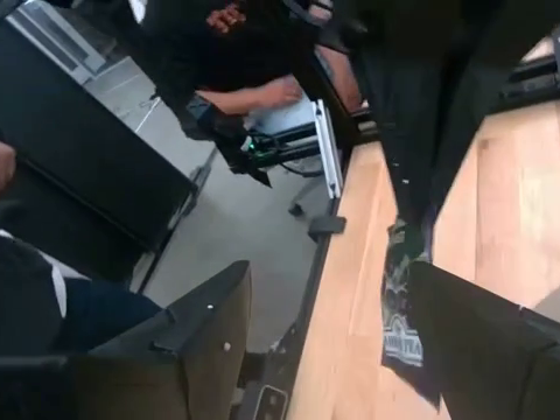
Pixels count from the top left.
- the dark blue tea packet located at x=400, y=315 depth (from camera): 15 centimeters
- viewer distance to pixel x=187, y=239: 240 centimeters
- sensor-to-pixel x=102, y=265 distance: 221 centimeters
- pixel x=78, y=110 observed depth: 209 centimeters
